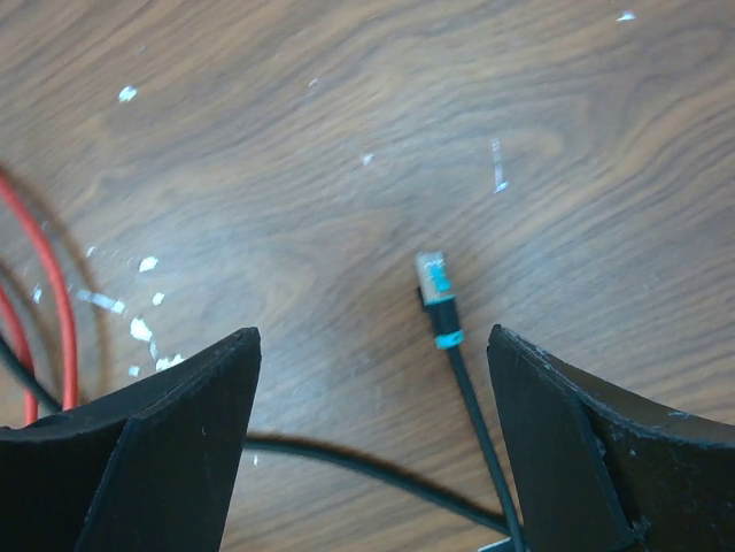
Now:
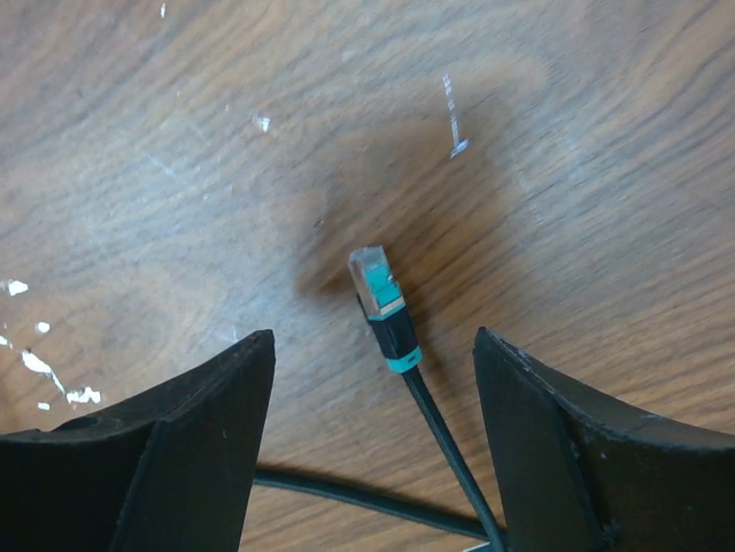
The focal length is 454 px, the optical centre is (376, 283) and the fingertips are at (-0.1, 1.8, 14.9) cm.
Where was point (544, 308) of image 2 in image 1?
[558, 312]
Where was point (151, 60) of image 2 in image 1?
[298, 110]
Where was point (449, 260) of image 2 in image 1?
[489, 267]
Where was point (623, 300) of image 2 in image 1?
[615, 311]
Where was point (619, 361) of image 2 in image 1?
[616, 362]
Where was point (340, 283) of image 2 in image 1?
[404, 279]
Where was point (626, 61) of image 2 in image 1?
[613, 141]
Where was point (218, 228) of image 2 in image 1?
[318, 229]
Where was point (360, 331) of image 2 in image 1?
[415, 321]
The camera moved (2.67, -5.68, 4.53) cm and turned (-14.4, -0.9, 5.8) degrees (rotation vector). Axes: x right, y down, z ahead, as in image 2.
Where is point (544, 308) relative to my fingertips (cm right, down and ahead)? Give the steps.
Match in image 1: (558, 312)
Lens distortion: small
With the camera's turn undone = (558, 312) rotated by (14.4, 0.9, -5.8) degrees = (566, 177)
Parallax in y = 177 − 308 = -131 px
Pixels from centre = 177 − 283 = -106 px
Depth = (focal length × move down − pixels from centre × move ahead) ÷ parallax = (454 × (-5.68) − (-106) × 4.53) ÷ (-131) = (-2578.72 − (-480.18)) ÷ (-131) = -2098.54 ÷ (-131) = 16.0 cm
Right of the camera = (x − centre x) × depth ÷ focal length = (544 − 376) × 16.0 ÷ 454 = 5.9 cm
Down from the camera = (y − centre y) × depth ÷ focal length = (308 − 283) × 16.0 ÷ 454 = 0.9 cm
Offset = (right, down, depth) − fingertips = (5.9, 0.9, 16.0) − (-0.1, 1.8, 14.9) = (6.0, -0.9, 1.1) cm
Between the fingers? no
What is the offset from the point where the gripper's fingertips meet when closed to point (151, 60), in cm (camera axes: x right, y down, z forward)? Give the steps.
Match in image 1: (298, 110)
Lens distortion: small
With the camera's turn undone = (298, 110) rotated by (14.4, 0.9, -5.8) degrees = (269, -27)
Parallax in x = 269 − 151 = 118 px
Pixels from centre = 269 − 376 = -107 px
Depth = (focal length × move right − pixels from centre × move ahead) ÷ parallax = (454 × 2.67 − (-107) × 4.53) ÷ 118 = (1212.18 − (-484.71)) ÷ 118 = 1696.89 ÷ 118 = 14.4 cm
Right of the camera ≈ -7.3 cm
Down from the camera ≈ -7.2 cm
Offset = (right, down, depth) − fingertips = (-7.3, -7.2, 14.4) − (-0.1, 1.8, 14.9) = (-7.2, -9.0, -0.5) cm
Between the fingers? no
